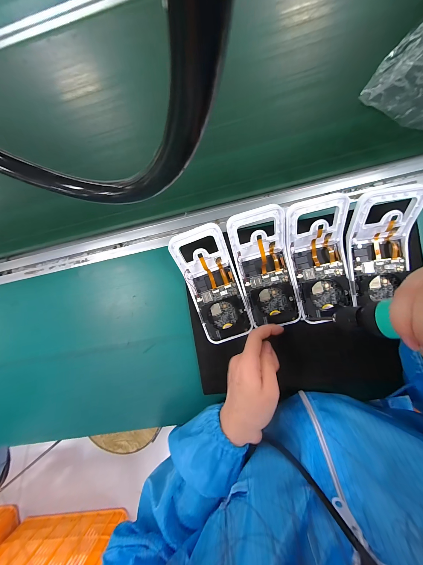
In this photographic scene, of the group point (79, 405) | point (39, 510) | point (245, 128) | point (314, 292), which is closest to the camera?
point (314, 292)

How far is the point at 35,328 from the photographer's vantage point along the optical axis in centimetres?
75.7

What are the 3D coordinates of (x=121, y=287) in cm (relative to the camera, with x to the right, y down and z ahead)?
(-44.9, 2.6, 102.6)

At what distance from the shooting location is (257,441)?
248 mm

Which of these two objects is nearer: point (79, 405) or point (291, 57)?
point (291, 57)

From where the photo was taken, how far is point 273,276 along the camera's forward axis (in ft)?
1.008

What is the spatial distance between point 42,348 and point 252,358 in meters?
0.910

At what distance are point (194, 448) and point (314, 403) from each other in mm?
163

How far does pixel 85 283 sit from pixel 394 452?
39.35 inches

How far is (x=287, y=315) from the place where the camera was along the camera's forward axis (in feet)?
0.998

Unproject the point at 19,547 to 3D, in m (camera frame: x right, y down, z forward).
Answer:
(-1.043, 1.437, 1.116)

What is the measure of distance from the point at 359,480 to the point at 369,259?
25.6cm

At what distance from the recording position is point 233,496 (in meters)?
0.215

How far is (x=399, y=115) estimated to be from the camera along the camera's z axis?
31.3 cm

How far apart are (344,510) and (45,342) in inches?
38.76

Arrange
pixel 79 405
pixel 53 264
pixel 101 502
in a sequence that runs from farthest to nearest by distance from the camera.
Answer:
pixel 101 502, pixel 79 405, pixel 53 264

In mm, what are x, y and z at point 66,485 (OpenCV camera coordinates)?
(-1031, 1447, 1465)

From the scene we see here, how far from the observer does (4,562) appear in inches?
42.35

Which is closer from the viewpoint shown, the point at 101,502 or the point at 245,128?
the point at 245,128

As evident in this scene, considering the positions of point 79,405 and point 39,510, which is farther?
point 39,510

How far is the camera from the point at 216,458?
243 mm

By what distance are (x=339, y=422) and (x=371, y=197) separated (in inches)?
10.51

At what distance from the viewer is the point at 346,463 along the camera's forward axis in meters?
0.199
